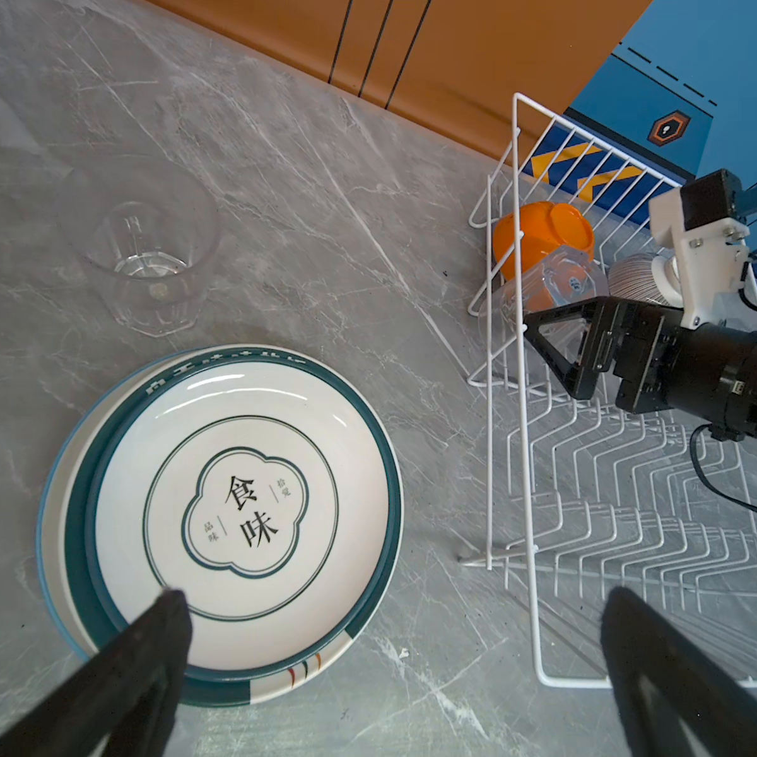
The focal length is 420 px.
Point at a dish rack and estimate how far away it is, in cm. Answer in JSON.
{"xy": [602, 513], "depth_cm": 42.2}
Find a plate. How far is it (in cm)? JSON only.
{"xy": [245, 427], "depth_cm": 28.9}
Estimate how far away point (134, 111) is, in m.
0.367
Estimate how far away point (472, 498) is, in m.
0.372
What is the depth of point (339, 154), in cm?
44.7
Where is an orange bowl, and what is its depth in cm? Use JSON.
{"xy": [556, 224], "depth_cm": 42.2}
